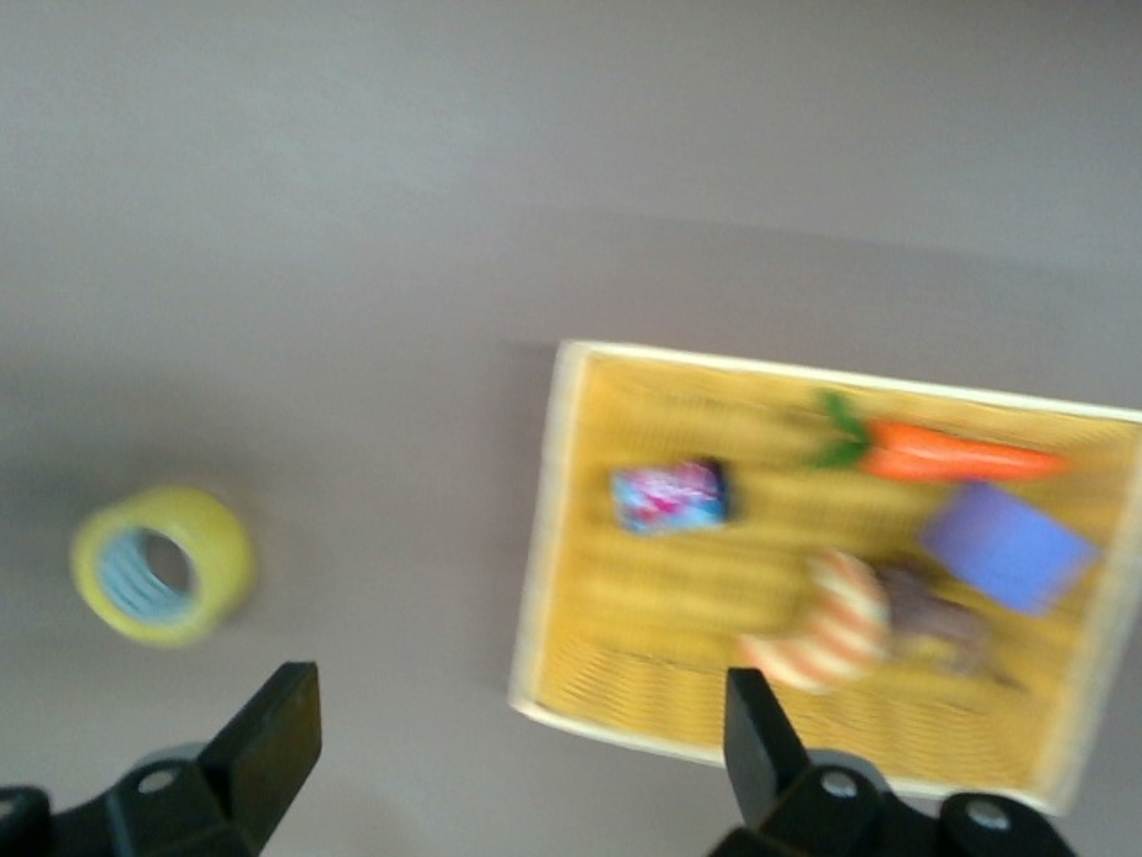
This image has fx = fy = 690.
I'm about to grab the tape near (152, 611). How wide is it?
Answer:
Somewhere near 12.7 cm.
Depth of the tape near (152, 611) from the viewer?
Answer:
I'd estimate 55.3 cm.
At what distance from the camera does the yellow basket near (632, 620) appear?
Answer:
I'd say 54.7 cm.
